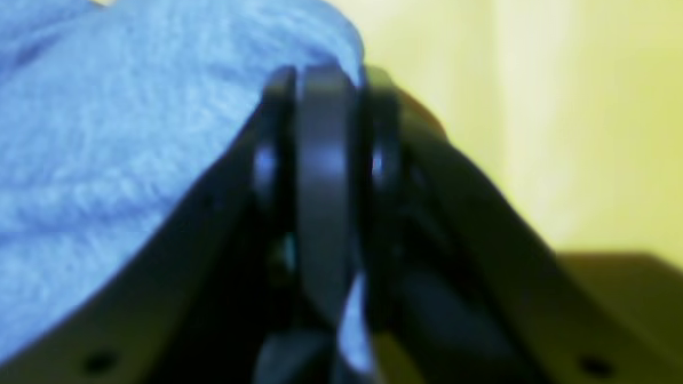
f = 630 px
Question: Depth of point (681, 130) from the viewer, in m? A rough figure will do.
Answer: 0.18 meters

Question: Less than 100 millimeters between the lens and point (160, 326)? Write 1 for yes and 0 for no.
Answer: 1

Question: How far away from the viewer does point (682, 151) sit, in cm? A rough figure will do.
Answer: 18 centimeters

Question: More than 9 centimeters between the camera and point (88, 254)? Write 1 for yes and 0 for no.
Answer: 1

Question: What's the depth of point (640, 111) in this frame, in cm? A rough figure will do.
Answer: 18 centimeters

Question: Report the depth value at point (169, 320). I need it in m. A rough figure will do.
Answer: 0.07 meters

